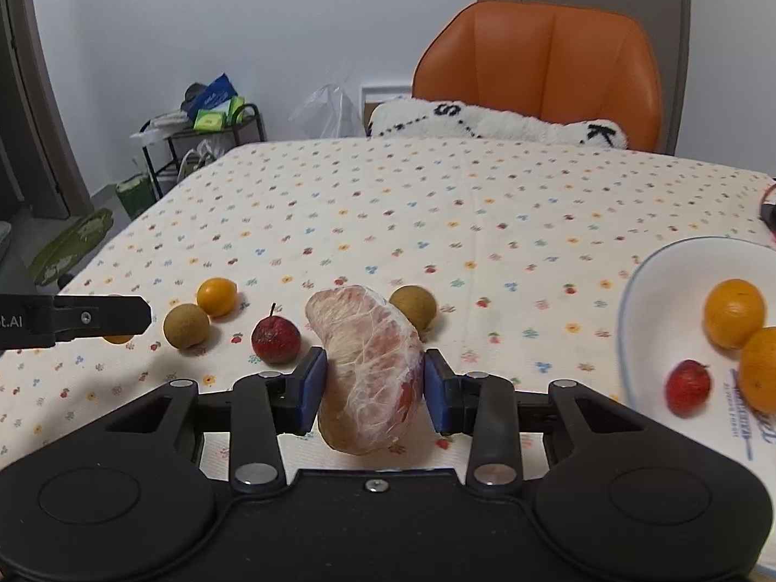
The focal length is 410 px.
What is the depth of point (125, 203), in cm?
180.0
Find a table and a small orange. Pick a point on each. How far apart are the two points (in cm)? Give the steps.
Table: at (474, 205), depth ≈ 31.5 cm
Small orange: at (216, 296), depth ≈ 22.9 cm
Offset across the image ≈ 18.4 cm
Depth offset = 31.5 - 22.9 = 8.6 cm
Straight-line distance = √(offset across the image² + depth offset²) = √(18.4² + 8.6²) = 20.3 cm
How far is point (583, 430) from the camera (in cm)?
6.6
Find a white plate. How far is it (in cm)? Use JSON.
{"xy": [654, 292], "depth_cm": 17.1}
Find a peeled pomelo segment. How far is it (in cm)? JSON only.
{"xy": [372, 369], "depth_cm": 13.0}
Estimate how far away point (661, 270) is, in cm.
17.7
